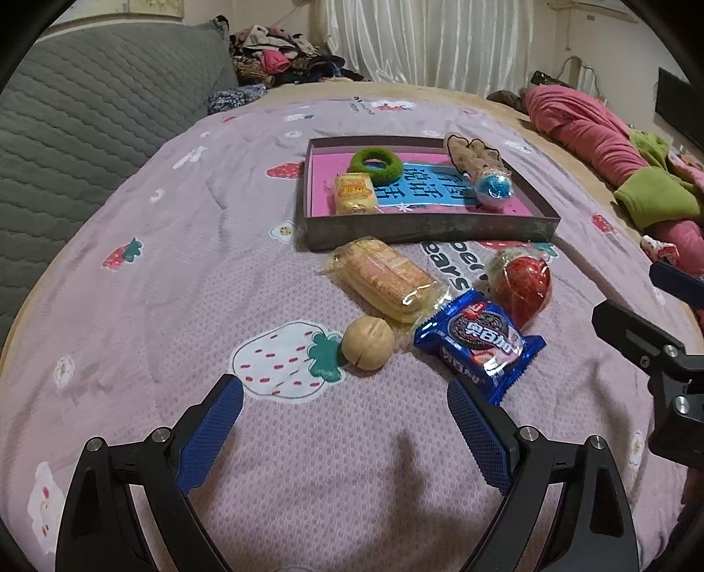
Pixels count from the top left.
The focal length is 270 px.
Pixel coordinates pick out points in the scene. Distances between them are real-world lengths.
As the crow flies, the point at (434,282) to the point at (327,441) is 13 centimeters.
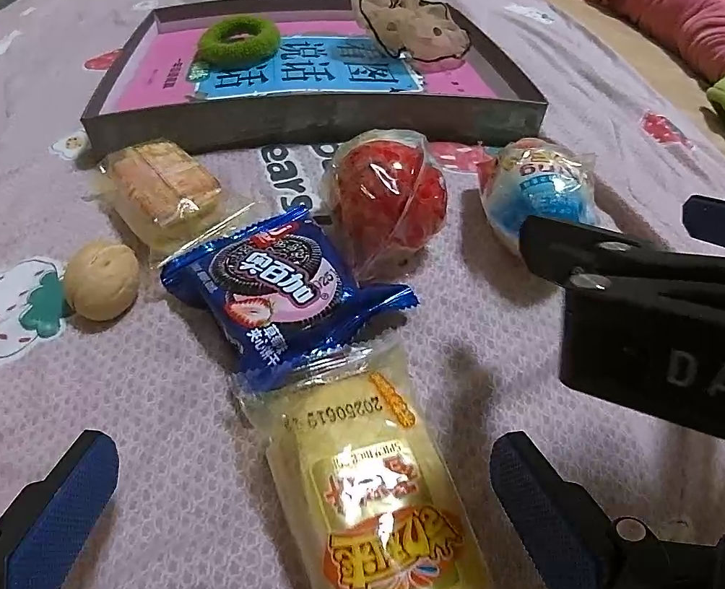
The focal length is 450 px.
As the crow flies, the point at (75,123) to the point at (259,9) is 22 centimeters.
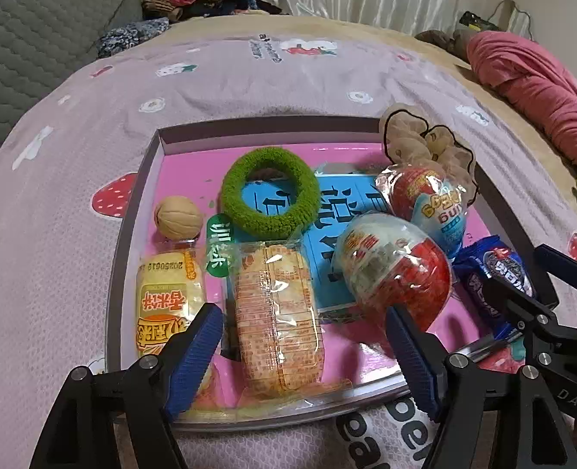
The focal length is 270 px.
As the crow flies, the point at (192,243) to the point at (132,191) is 6 centimeters.
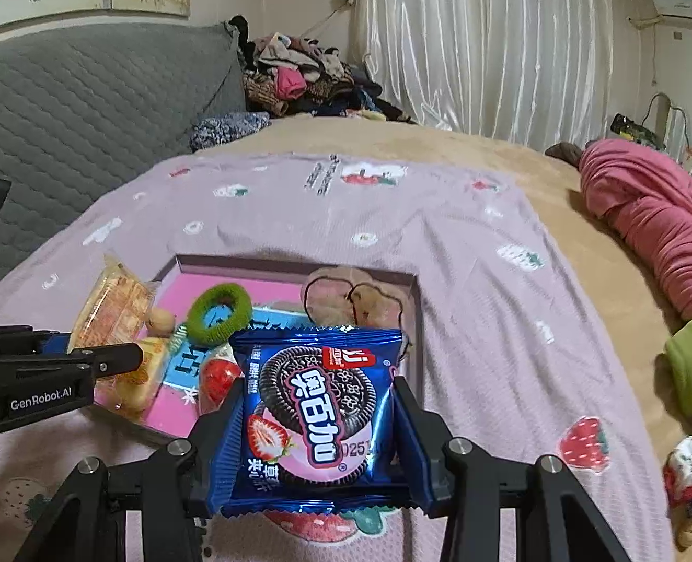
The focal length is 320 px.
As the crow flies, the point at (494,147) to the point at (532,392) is 117 centimeters.
